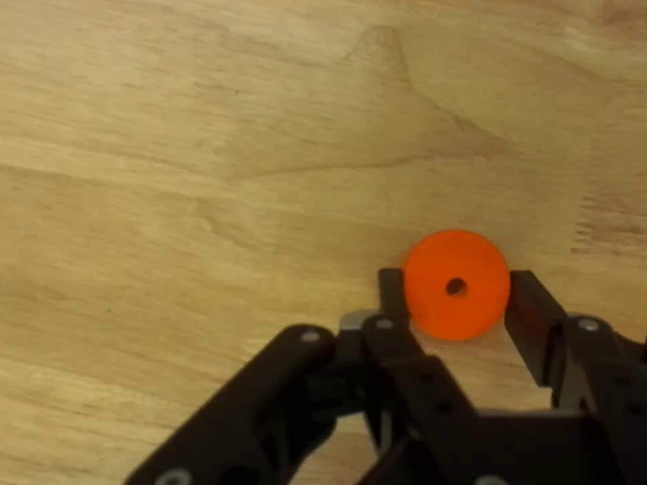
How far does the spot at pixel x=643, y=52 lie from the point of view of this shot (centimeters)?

17.6 centimeters

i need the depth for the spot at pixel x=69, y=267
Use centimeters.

17.8 centimeters

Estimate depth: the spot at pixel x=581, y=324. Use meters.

0.120 meters

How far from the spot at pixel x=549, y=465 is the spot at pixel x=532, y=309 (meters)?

0.065 meters

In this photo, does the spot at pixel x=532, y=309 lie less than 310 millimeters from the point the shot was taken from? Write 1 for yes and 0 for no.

1

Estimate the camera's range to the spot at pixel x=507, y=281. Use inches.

6.3 inches

